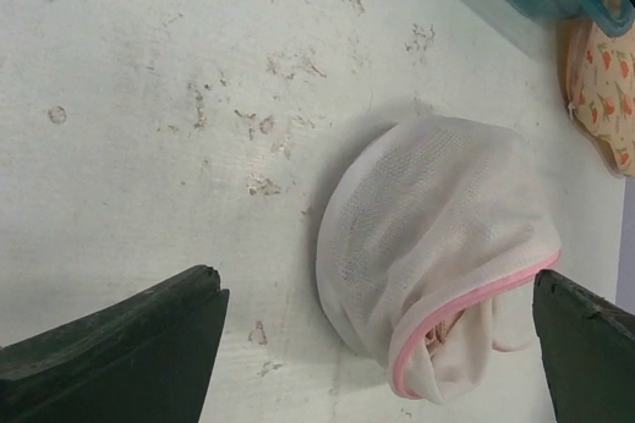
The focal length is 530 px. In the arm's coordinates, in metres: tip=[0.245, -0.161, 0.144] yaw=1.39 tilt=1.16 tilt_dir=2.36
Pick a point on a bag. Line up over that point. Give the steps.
Bag: at (437, 242)
Going straight down, the gripper lands at: (143, 248)
Gap right in the image: about 0.100 m
Gap up in the image: about 0.002 m
Image right, in the arm's axes = (cos(yaw), sin(yaw)) = (cos(1.39), sin(1.39)) = (0.180, 0.984)
Image up, in the arm's axes = (-sin(yaw), cos(yaw)) = (-0.984, 0.180)
Move = gap right * image right + gap up * image up = 0.100 * (0.180, 0.984) + 0.002 * (-0.984, 0.180) = (0.016, 0.099) m
New position = tip + move = (0.245, -0.161) + (0.016, 0.099) = (0.261, -0.062) m
Distance to move = sqrt(0.016^2 + 0.099^2) = 0.100 m
Already lined up (within 0.02 m)? 0.100 >= 0.02, so no
